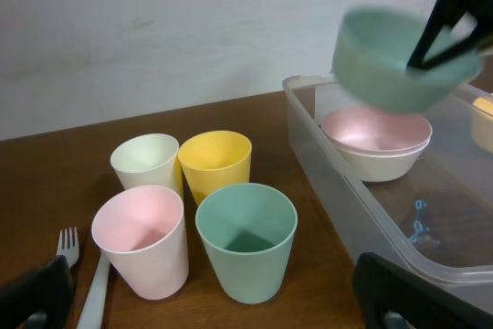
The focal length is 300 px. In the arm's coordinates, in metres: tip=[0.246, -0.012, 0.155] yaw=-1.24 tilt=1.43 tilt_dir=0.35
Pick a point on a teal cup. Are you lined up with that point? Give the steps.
Teal cup: pixel (246, 213)
Going straight down, the gripper lands: below the image
Error right in the image ≈ 0.015 m
Error up in the image ≈ 0.138 m
Image right, in the arm's axes = (cos(yaw), sin(yaw)) = (cos(-1.24), sin(-1.24)) = (0.325, -0.946)
Image up, in the arm's axes = (-sin(yaw), cos(yaw)) = (0.946, 0.325)
Move = error right · image right + error up · image up = 0.015 · (0.325, -0.946) + 0.138 · (0.946, 0.325) = (0.135, 0.031) m
New position = tip + move = (0.246, -0.012) + (0.135, 0.031) = (0.381, 0.019) m
Length of the move = √(0.135² + 0.031²) = 0.139 m
Lined up (within 0.02 m)? 0.139 ≥ 0.02, so no
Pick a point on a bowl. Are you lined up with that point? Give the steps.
Bowl: pixel (381, 31)
Going straight down, the gripper lands: below the image
Error right in the image ≈ 0.168 m
Error up in the image ≈ 0.263 m
Image right, in the arm's axes = (cos(yaw), sin(yaw)) = (cos(-1.24), sin(-1.24)) = (0.325, -0.946)
Image up, in the arm's axes = (-sin(yaw), cos(yaw)) = (0.946, 0.325)
Move = error right · image right + error up · image up = 0.168 · (0.325, -0.946) + 0.263 · (0.946, 0.325) = (0.303, -0.073) m
New position = tip + move = (0.246, -0.012) + (0.303, -0.073) = (0.549, -0.085) m
Length of the move = √(0.303² + (-0.073)²) = 0.312 m
Lined up (within 0.02 m)? 0.312 ≥ 0.02, so no
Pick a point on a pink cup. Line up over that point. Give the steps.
Pink cup: pixel (139, 236)
Going straight down, the gripper lands: below the image
Error right in the image ≈ -0.091 m
Error up in the image ≈ 0.139 m
Image right, in the arm's axes = (cos(yaw), sin(yaw)) = (cos(-1.24), sin(-1.24)) = (0.325, -0.946)
Image up, in the arm's axes = (-sin(yaw), cos(yaw)) = (0.946, 0.325)
Move = error right · image right + error up · image up = -0.091 · (0.325, -0.946) + 0.139 · (0.946, 0.325) = (0.102, 0.131) m
New position = tip + move = (0.246, -0.012) + (0.102, 0.131) = (0.348, 0.119) m
Length of the move = √(0.102² + 0.131²) = 0.166 m
Lined up before the move (within 0.02 m)? 0.166 ≥ 0.02, so no
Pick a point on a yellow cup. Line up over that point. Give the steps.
Yellow cup: pixel (216, 152)
Going straight down, the gripper lands: below the image
Error right in the image ≈ -0.012 m
Error up in the image ≈ 0.235 m
Image right, in the arm's axes = (cos(yaw), sin(yaw)) = (cos(-1.24), sin(-1.24)) = (0.325, -0.946)
Image up, in the arm's axes = (-sin(yaw), cos(yaw)) = (0.946, 0.325)
Move = error right · image right + error up · image up = -0.012 · (0.325, -0.946) + 0.235 · (0.946, 0.325) = (0.218, 0.088) m
New position = tip + move = (0.246, -0.012) + (0.218, 0.088) = (0.464, 0.076) m
Length of the move = √(0.218² + 0.088²) = 0.235 m
Lined up before the move (within 0.02 m)? 0.235 ≥ 0.02, so no
